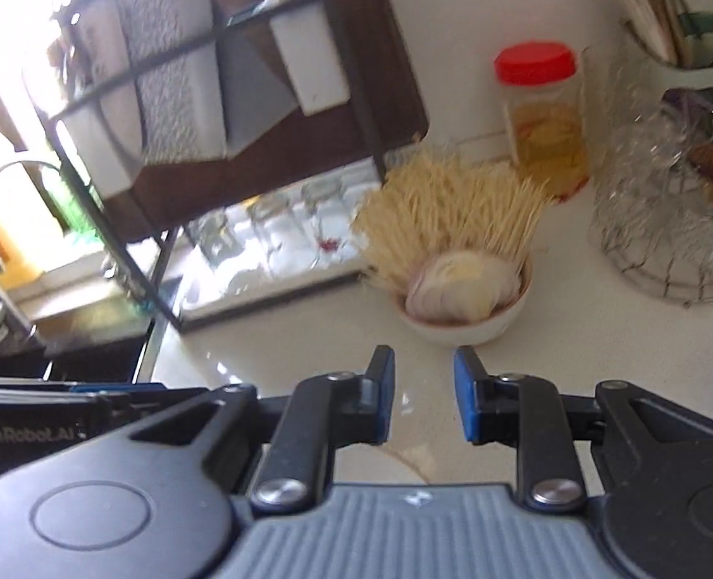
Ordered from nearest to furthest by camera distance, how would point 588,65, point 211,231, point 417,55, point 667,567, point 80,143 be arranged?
point 667,567 → point 80,143 → point 588,65 → point 417,55 → point 211,231

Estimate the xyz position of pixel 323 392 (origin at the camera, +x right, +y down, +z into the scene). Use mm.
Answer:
(-7, 20, 91)

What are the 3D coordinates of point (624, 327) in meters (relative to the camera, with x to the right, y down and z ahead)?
(0.228, 0.037, 0.355)

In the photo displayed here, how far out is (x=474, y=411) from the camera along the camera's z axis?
9.6 centimetres

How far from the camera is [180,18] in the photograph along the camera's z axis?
0.315 m

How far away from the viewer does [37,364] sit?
62.5 centimetres

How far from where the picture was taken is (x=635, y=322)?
355 millimetres

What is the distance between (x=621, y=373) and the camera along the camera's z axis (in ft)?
1.074

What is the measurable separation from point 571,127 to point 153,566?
520 millimetres

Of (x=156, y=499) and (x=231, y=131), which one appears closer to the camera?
(x=156, y=499)

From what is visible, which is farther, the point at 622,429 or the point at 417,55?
the point at 417,55

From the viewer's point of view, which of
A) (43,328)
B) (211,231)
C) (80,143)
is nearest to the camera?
(80,143)

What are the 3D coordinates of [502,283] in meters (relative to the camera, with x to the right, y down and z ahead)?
(0.104, -0.004, 0.324)

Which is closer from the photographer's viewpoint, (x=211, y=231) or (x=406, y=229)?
(x=406, y=229)

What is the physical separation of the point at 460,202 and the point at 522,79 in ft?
0.551

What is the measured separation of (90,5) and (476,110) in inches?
17.69

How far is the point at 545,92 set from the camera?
1.376ft

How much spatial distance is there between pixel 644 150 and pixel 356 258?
0.995 feet

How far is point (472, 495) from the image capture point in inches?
2.24

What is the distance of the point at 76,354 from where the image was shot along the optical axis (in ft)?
1.980

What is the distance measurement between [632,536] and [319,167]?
0.470m

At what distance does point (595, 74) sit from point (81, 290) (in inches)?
32.35

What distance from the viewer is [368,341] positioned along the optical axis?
1.456ft
